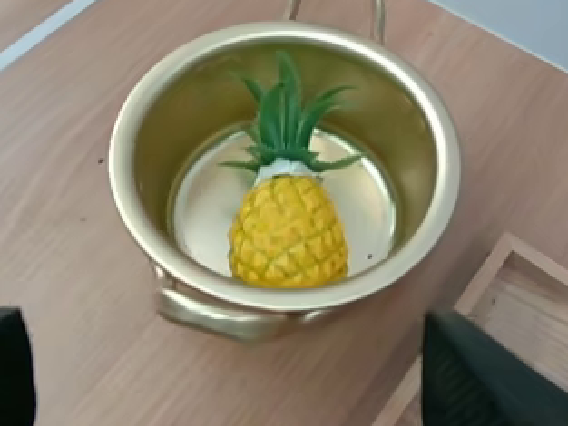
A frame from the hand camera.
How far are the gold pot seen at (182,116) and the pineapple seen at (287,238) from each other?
about 0.100m
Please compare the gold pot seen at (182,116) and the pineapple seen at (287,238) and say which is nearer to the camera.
the pineapple
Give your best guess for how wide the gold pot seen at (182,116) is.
about 0.161m
